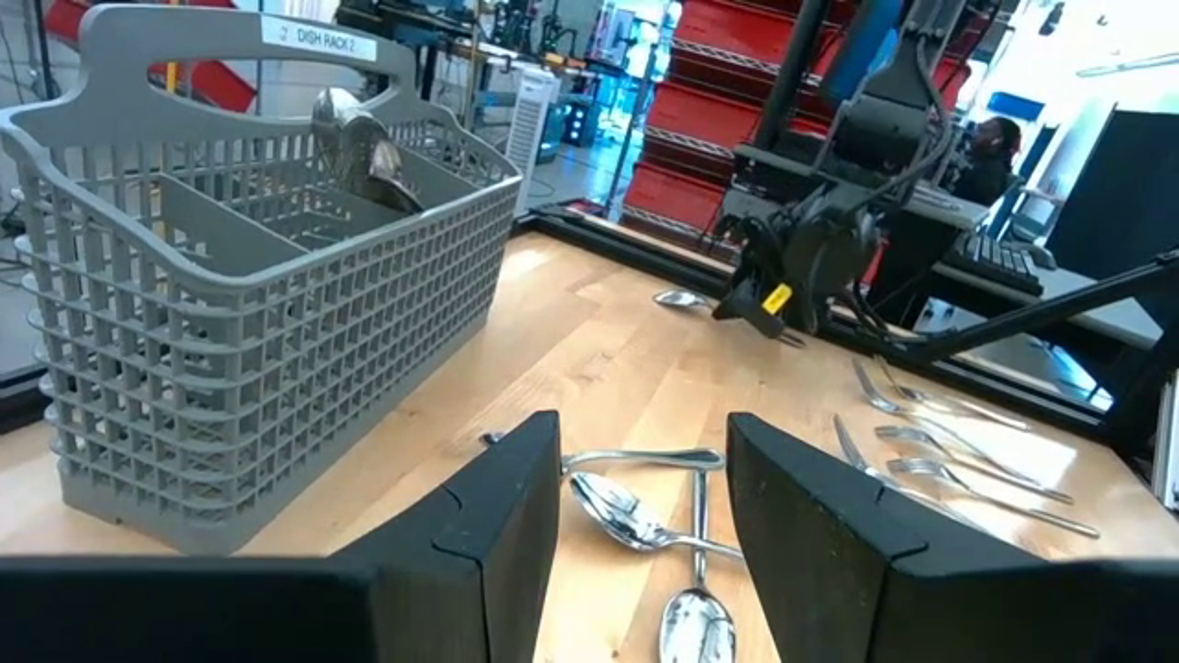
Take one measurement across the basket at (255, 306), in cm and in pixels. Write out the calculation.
Real span ≈ 20.3 cm
Edge pixels: (71, 94), (370, 424)
Span in the image = √((370 − 71)² + (424 − 94)²) = 445 px
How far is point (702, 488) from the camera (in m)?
0.392
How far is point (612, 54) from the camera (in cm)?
450.8
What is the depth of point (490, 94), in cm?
462.1
